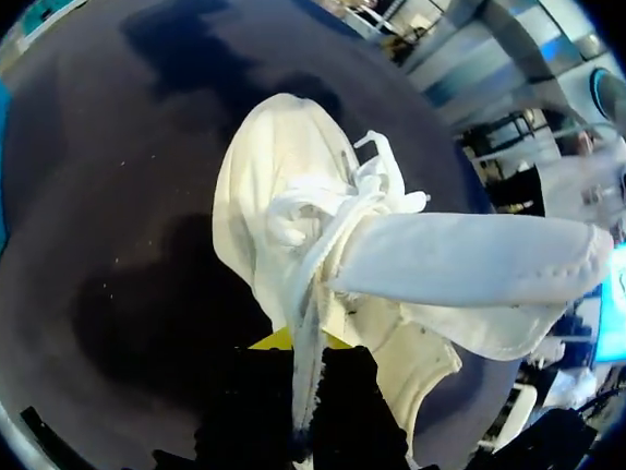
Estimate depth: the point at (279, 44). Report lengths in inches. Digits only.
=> 9.5
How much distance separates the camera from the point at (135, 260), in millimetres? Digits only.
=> 151
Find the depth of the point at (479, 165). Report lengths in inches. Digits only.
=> 72.3
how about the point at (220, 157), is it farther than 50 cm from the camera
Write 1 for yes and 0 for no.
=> 0
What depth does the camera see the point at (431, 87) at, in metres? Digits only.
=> 0.519
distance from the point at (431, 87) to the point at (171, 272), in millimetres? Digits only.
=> 756
